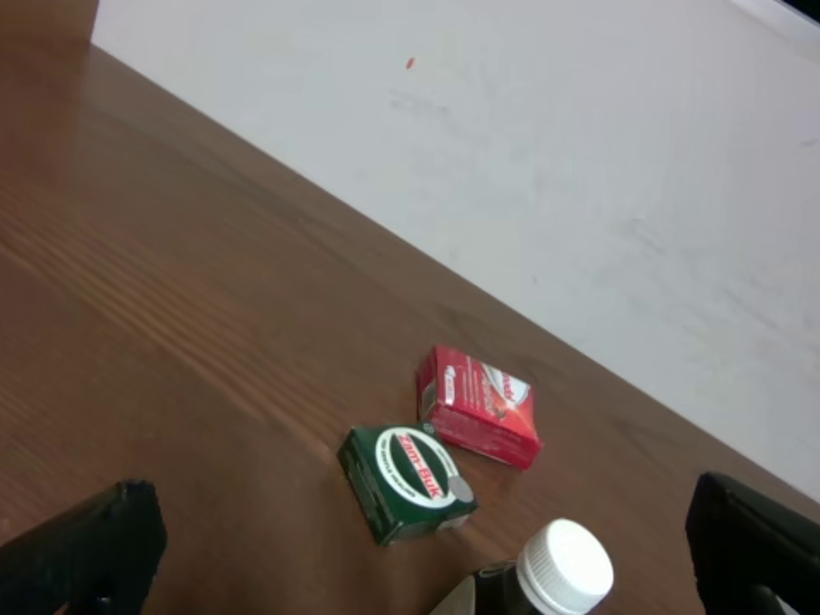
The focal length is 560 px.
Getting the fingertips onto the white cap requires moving 2.1 inches to the right, 3.7 inches down and 2.4 inches forward.
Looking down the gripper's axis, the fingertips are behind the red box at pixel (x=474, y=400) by 9.7 inches.
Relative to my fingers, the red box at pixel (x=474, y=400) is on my right.
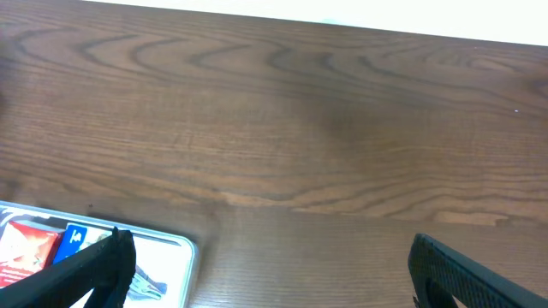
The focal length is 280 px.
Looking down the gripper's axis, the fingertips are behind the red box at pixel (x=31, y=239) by 7.8 inches.
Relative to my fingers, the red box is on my left.
